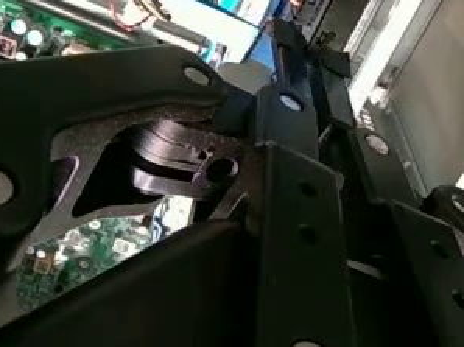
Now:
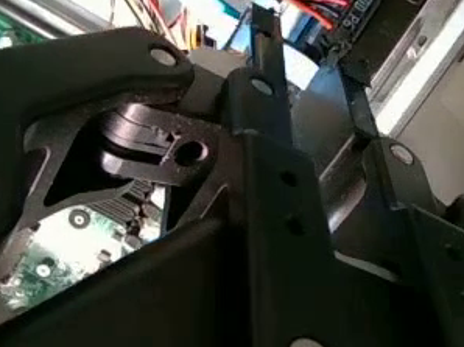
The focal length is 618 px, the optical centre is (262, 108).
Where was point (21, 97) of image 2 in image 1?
on the gripper
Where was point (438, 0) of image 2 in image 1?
out of view
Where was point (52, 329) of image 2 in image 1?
on the gripper
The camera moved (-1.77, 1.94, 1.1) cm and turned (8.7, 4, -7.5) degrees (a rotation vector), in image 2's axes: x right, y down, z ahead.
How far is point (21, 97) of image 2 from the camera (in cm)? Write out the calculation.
Match in image 1: it moves with the camera, so can't triangulate
Estimated depth ≈ 8.3 cm
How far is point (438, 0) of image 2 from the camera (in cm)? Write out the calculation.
Match in image 1: out of view, so can't triangulate
Estimated depth ≈ 17.4 cm
